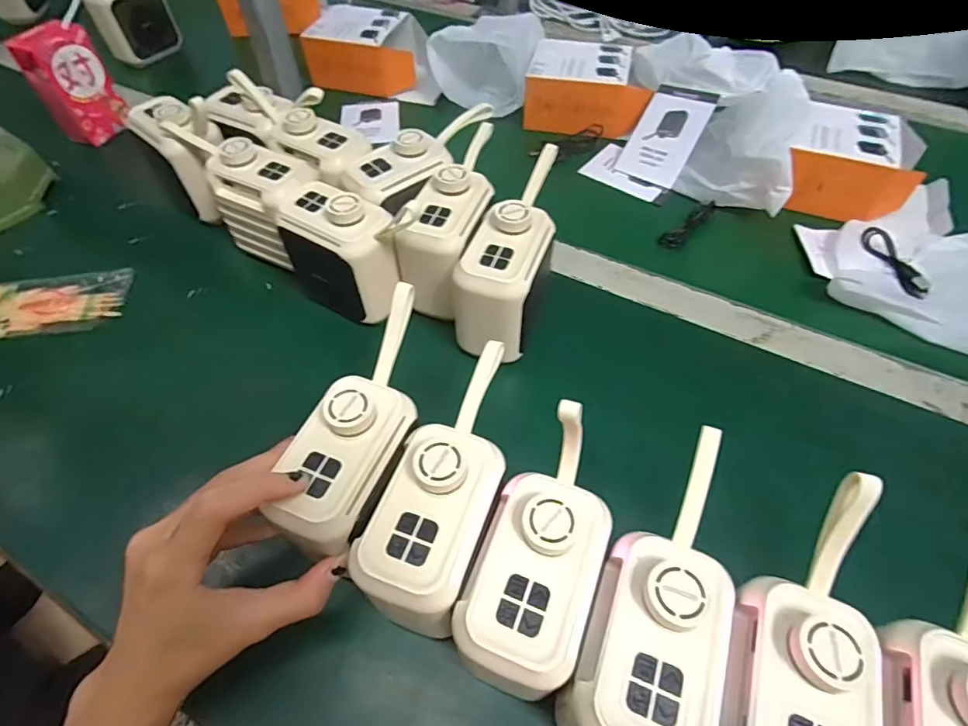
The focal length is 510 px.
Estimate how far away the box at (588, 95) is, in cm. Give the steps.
Opposite edges: (524, 92), (652, 92)
Physical size ≈ 14.9 cm
Size in the image = 652 - 524 = 128 px
Depth = focal length * physical size / size in the image = 510 * 14.9 / 128 = 59.4 cm
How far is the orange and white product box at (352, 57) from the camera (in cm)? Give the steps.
Opposite edges: (300, 47), (416, 47)
Physical size ≈ 14.6 cm
Size in the image = 416 - 300 = 116 px
Depth = focal length * physical size / size in the image = 510 * 14.6 / 116 = 64.2 cm
